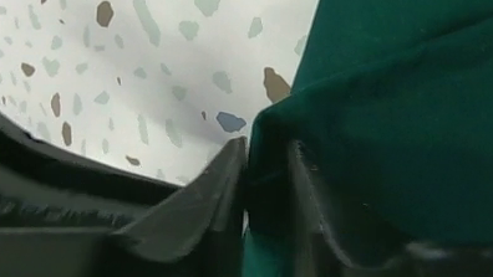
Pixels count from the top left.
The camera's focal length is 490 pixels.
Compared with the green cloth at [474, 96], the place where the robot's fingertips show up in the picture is lower.
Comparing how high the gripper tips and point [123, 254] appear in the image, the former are higher.
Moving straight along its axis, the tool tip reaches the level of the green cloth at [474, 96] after 0.019 m.
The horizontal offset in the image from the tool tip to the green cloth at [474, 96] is 0.068 m right.
